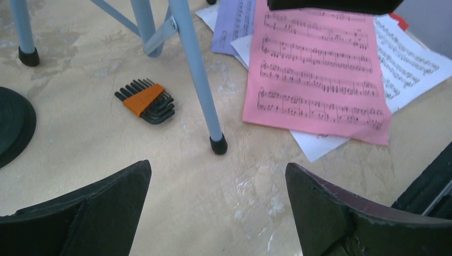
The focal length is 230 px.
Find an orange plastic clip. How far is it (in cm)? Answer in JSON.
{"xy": [139, 99], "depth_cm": 28.3}
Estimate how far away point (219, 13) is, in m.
0.373
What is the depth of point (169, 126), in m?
0.289
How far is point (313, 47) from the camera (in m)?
0.371
